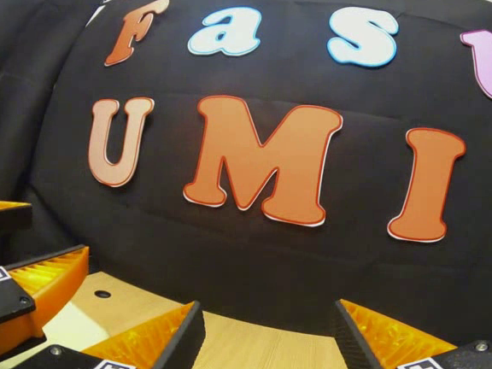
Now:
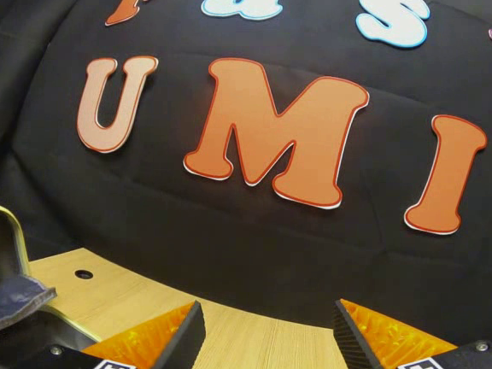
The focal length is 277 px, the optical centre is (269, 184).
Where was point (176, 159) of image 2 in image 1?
[177, 190]
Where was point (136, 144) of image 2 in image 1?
[141, 178]
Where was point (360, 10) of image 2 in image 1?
[331, 35]
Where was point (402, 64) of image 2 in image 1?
[374, 82]
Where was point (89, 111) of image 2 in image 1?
[98, 149]
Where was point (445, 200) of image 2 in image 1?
[428, 209]
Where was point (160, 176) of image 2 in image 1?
[164, 205]
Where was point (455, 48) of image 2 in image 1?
[427, 58]
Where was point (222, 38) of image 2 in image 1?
[208, 76]
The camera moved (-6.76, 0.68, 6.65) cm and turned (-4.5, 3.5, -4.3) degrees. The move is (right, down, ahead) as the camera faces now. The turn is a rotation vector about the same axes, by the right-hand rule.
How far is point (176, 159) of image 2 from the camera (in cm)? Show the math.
Same point in image 1: (177, 190)
Lens distortion: too large to triangulate
Depth by eye ≈ 63.1 cm
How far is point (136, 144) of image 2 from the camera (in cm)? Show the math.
Same point in image 1: (141, 178)
Lens distortion: too large to triangulate
Depth by eye ≈ 64.2 cm
